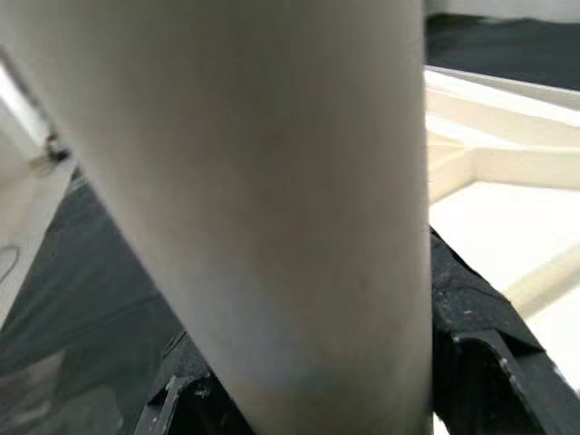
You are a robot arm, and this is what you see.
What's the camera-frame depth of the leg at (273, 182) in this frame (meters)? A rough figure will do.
0.04

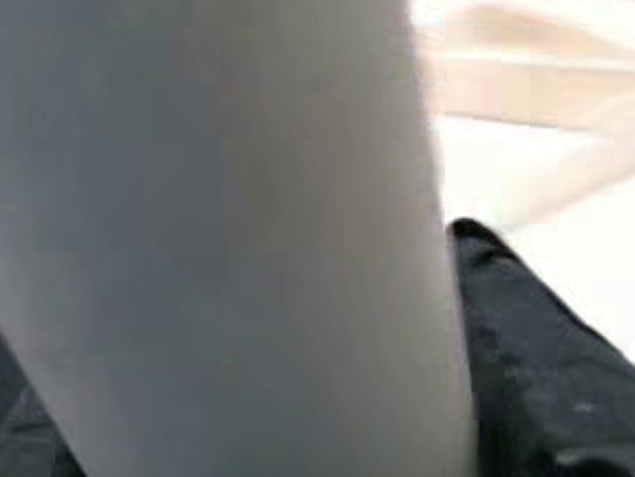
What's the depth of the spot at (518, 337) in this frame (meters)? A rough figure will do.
0.07

